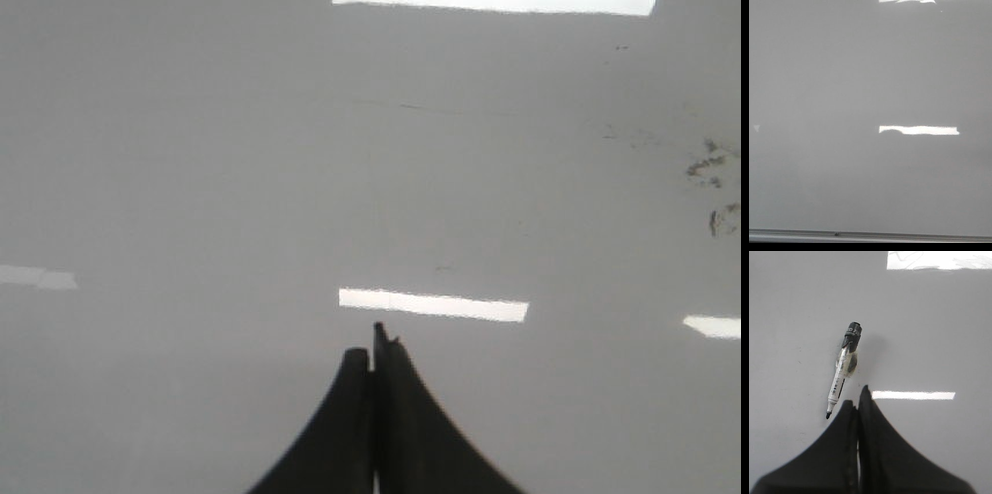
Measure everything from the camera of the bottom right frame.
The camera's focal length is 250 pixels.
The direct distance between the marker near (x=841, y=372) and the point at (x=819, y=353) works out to 5.3 cm.
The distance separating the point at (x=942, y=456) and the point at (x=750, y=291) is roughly 36.8 cm.
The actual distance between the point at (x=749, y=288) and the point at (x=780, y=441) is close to 23.6 cm.
